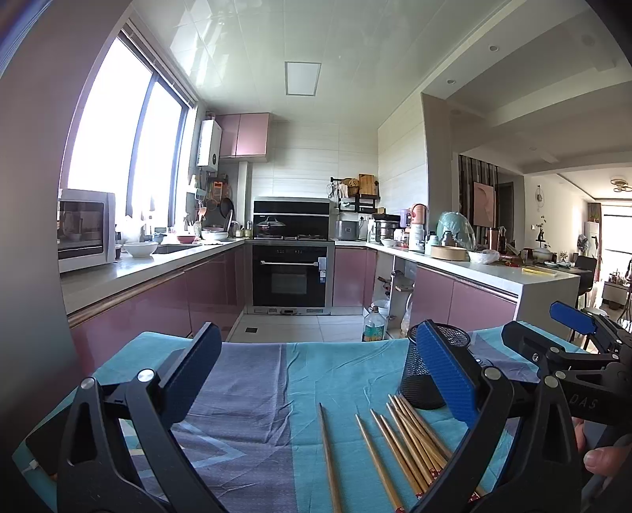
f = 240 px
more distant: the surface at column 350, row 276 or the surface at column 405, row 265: The surface at column 350, row 276
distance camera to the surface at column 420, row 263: 1.39 metres
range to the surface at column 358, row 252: 2.51 metres
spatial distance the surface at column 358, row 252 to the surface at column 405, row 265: 0.81 metres
